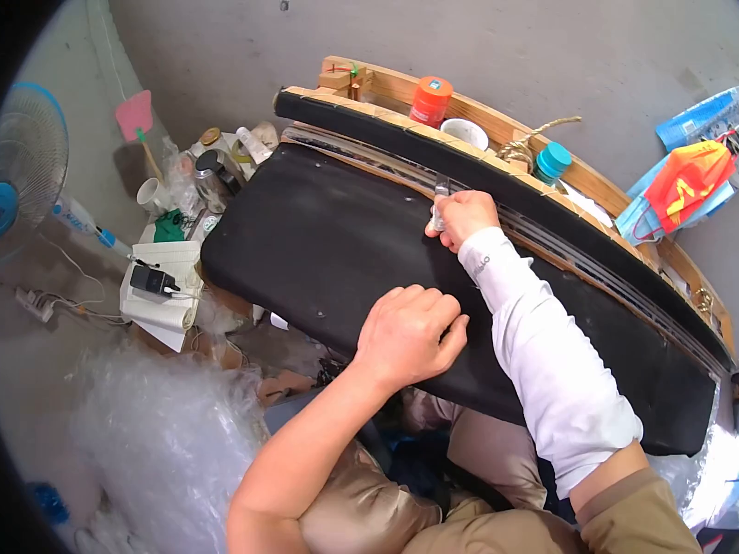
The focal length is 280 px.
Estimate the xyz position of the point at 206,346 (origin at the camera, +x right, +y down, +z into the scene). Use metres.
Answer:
(-0.614, 0.257, 0.910)

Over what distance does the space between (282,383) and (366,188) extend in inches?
32.35

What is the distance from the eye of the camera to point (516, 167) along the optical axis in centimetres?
29.4

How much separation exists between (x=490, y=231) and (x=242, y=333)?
940mm

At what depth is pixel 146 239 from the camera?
0.585 meters

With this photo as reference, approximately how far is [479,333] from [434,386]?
0.307 feet

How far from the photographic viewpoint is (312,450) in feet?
0.718

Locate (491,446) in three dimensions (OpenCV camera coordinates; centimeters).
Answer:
(22.0, 32.4, 42.7)

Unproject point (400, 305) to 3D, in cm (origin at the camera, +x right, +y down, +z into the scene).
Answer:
(2.9, 2.7, 26.8)

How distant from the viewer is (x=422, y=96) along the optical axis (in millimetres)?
324

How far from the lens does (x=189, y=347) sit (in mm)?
886

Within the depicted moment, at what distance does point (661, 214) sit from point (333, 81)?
48.3cm

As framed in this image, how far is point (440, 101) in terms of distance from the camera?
0.325 meters

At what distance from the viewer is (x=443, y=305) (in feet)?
0.859

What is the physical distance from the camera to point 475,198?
11.11 inches

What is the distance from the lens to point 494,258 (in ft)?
0.805

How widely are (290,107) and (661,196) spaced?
20.84 inches

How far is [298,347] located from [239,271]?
717 mm
